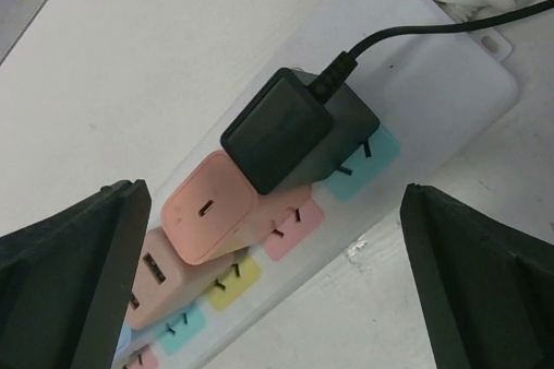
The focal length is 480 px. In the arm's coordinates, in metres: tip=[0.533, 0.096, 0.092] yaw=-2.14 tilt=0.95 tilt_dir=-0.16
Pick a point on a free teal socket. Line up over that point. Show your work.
Free teal socket: pixel (374, 155)
Going straight down, the gripper lands at: (275, 190)
Error right in the picture ≈ 0.018 m
Error up in the picture ≈ 0.009 m
Picture right, in the arm's axes = (cos(yaw), sin(yaw)) = (cos(-2.14), sin(-2.14)) = (-0.539, -0.842)
Picture up, in the arm's axes = (-sin(yaw), cos(yaw)) = (0.842, -0.539)
Move = error right * picture right + error up * picture up = 0.018 * (-0.539, -0.842) + 0.009 * (0.842, -0.539) = (-0.002, -0.020) m
Goal = tip + move = (0.533, 0.096) + (-0.002, -0.020) = (0.531, 0.076) m
Distance to move = sqrt((-0.002)^2 + (-0.020)^2) = 0.02010 m
Lined up to begin with (within 0.02 m)? 0.02010 >= 0.02, so no
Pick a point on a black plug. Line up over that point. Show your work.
Black plug: pixel (304, 123)
Going straight down, the gripper lands at: (275, 190)
Error right in the picture ≈ 0.011 m
Error up in the picture ≈ 0.021 m
Picture right, in the arm's axes = (cos(yaw), sin(yaw)) = (cos(-2.14), sin(-2.14)) = (-0.539, -0.842)
Picture up, in the arm's axes = (-sin(yaw), cos(yaw)) = (0.842, -0.539)
Move = error right * picture right + error up * picture up = 0.011 * (-0.539, -0.842) + 0.021 * (0.842, -0.539) = (0.012, -0.021) m
Goal = tip + move = (0.533, 0.096) + (0.012, -0.021) = (0.545, 0.075) m
Distance to move = sqrt(0.012^2 + (-0.021)^2) = 0.024 m
Lined up to begin with (within 0.02 m)? 0.024 >= 0.02, so no
